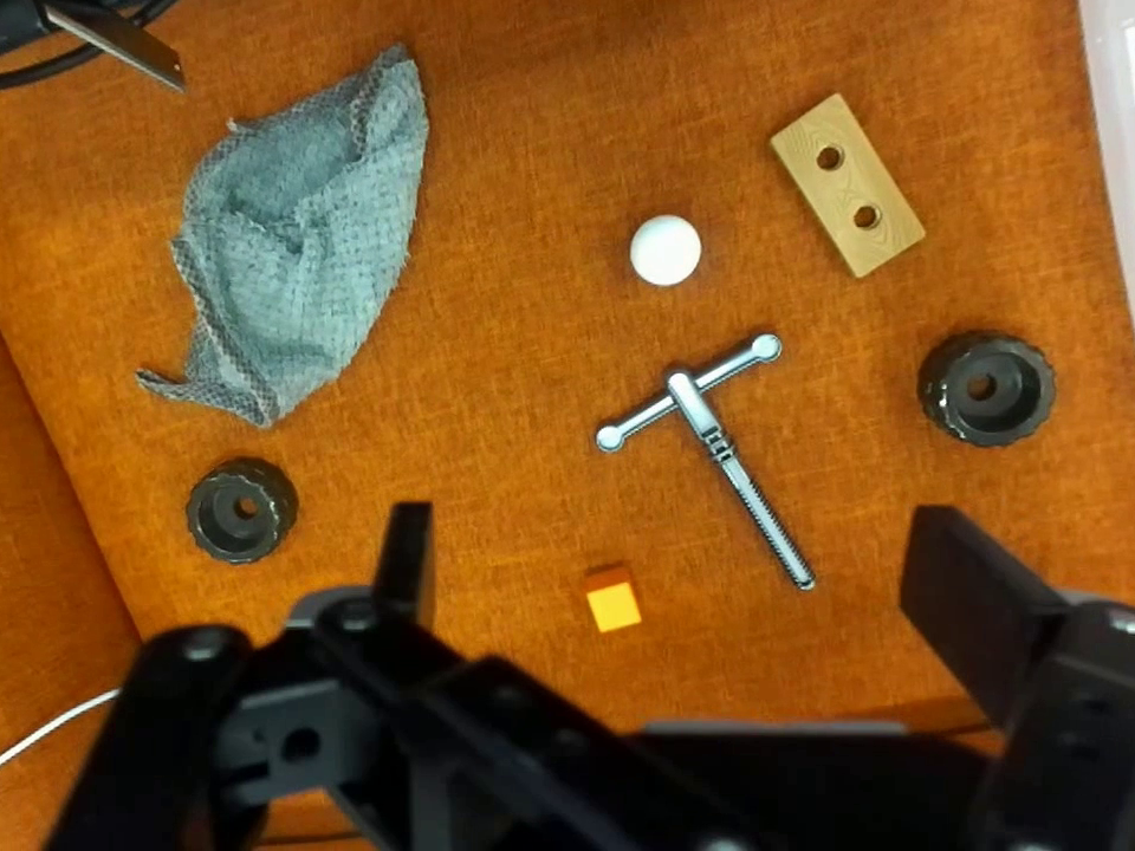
Input: What would you say the width of the grey cloth is, in millimetres? Answer in a sentence.
Output: To fit around the grey cloth, the fingers should spread 126 millimeters.
Input: Please check if the white ball's width goes beyond 70 millimeters. True or false?
Output: false
Input: The grey cloth length, in millimetres? Answer in a sentence.
Output: Physically, the grey cloth is about 192 millimeters in length.
Input: Estimate the camera's range to the white ball. (Unit: millimetres) Answer in a sentence.
Output: The distance between the lens and the white ball is 435 millimeters.
Input: Give me the range from the camera to the orange block. (Unit: millimetres) Answer in a sentence.
Output: The image puts the orange block at a depth of 496 millimeters.
